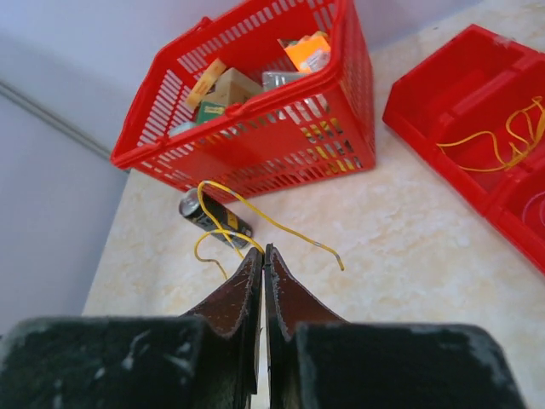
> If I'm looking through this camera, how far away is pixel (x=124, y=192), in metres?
1.051 metres.
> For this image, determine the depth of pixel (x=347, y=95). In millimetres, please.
430 millimetres.
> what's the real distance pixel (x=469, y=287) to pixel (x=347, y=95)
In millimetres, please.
286 millimetres.
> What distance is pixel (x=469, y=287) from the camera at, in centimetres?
40.9 centimetres.
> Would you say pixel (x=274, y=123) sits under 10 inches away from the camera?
No.
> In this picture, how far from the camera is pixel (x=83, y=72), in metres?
0.827 metres.
